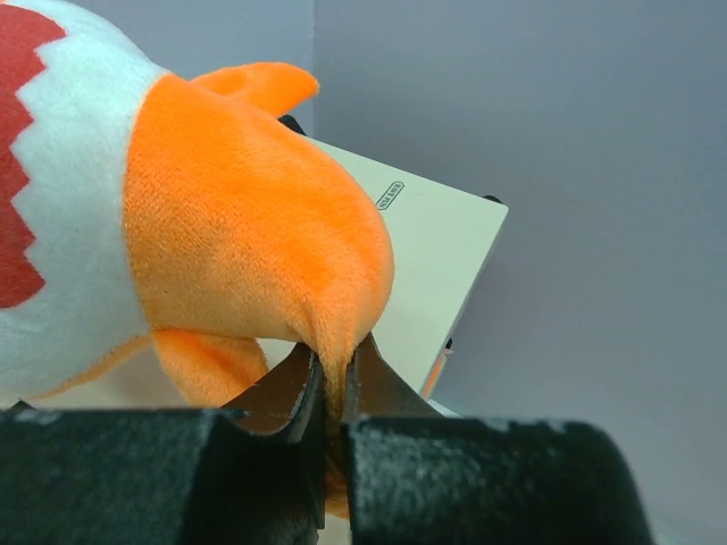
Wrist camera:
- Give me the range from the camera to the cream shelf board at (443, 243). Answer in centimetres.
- 32.4 cm.
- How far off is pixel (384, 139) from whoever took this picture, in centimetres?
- 47.4 cm.
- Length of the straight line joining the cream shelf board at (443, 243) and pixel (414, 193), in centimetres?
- 6.4 cm.
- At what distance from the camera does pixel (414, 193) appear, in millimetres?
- 368 mm.
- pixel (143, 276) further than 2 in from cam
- Yes.
